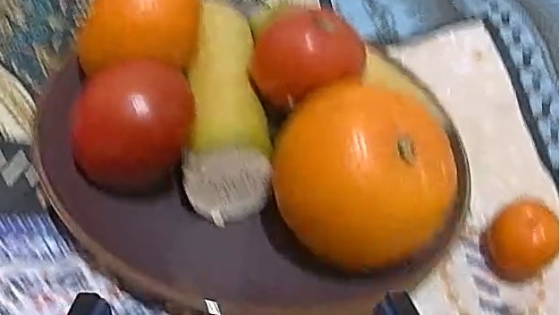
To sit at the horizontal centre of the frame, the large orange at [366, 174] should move left.
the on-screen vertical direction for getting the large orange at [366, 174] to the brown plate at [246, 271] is down
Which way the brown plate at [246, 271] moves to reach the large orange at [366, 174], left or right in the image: right.
